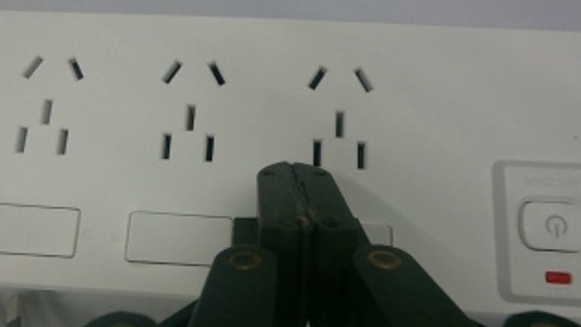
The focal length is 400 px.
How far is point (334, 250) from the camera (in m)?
0.075
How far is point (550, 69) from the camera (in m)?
0.118
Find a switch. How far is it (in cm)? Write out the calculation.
Location: (556, 230)
Opposite edges: (556, 202), (556, 250)
Apparent size = 250 - 202 = 48 px
Actual size: about 1.3 cm
Depth = focal length * actual size / apparent size = 400 * 1.3 / 48 = 10.8 cm
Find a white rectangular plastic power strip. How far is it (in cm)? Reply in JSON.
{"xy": [89, 132], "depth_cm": 11.9}
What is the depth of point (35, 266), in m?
0.112
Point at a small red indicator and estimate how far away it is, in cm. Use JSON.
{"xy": [556, 278], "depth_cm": 10.5}
